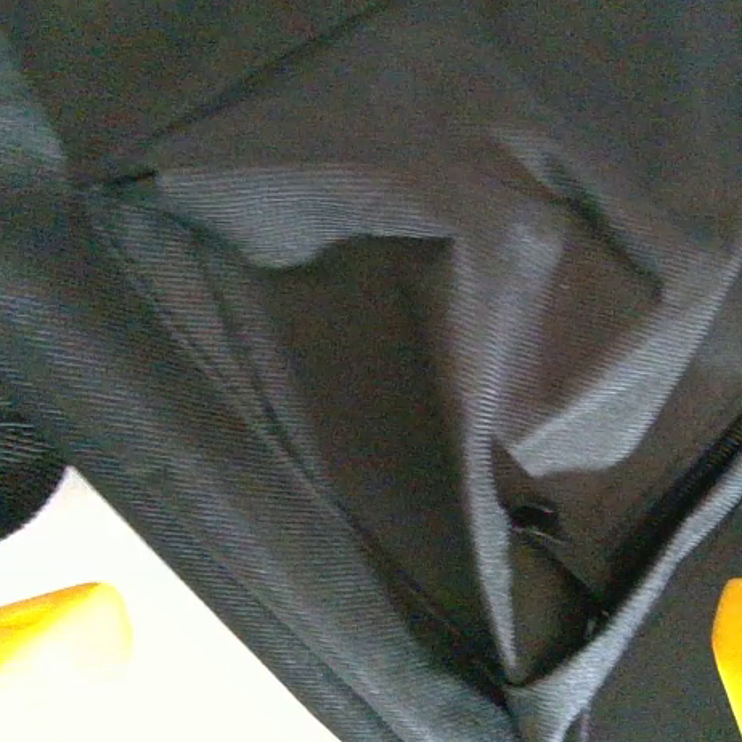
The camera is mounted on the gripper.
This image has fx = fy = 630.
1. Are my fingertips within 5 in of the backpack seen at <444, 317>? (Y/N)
Y
